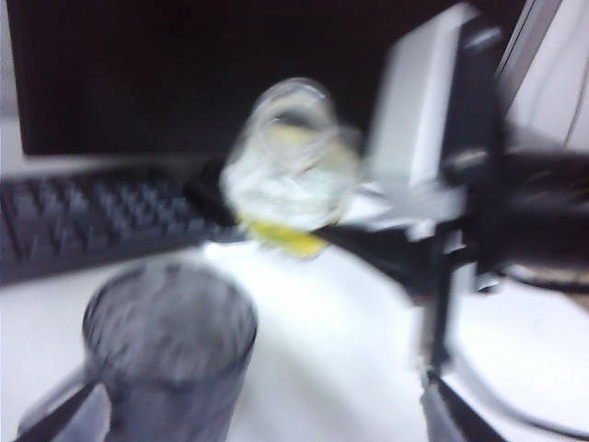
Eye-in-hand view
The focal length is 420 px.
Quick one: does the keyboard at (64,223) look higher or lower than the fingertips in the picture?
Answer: higher
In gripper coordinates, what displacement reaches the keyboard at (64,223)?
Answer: left 18.2 cm / down 8.4 cm / forward 22.6 cm
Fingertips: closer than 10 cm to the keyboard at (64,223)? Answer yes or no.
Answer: no
